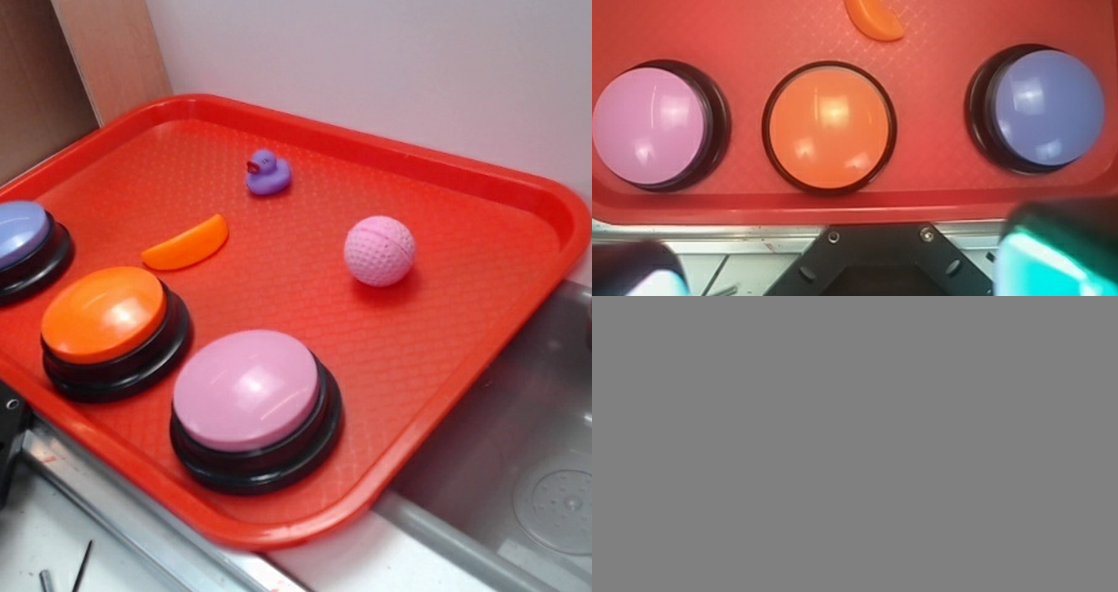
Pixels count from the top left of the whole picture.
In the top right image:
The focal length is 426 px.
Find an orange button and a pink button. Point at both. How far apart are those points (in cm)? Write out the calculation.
Orange button: at (827, 126), depth ≈ 24.8 cm
Pink button: at (654, 126), depth ≈ 24.9 cm
Difference in the image plane ≈ 10.3 cm
Depth difference = 24.9 − 24.8 = 0.1 cm
Total distance = √(difference in the image plane² + depth difference²) = √(10.3² + 0.1²) = 10.3 cm
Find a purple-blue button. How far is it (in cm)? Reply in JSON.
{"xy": [1042, 108], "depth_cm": 25.5}
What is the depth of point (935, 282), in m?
0.261
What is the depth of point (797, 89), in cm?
25.2
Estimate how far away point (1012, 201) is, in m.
0.282
